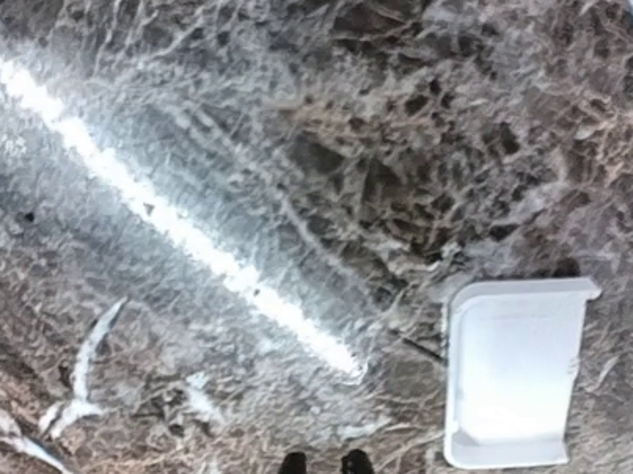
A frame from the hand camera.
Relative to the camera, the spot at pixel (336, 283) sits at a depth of 13 cm.
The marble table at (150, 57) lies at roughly 12 cm from the camera.
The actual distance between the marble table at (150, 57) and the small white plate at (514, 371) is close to 12 cm.
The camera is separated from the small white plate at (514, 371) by 13 cm.
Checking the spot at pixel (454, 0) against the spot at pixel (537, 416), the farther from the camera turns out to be the spot at pixel (537, 416).
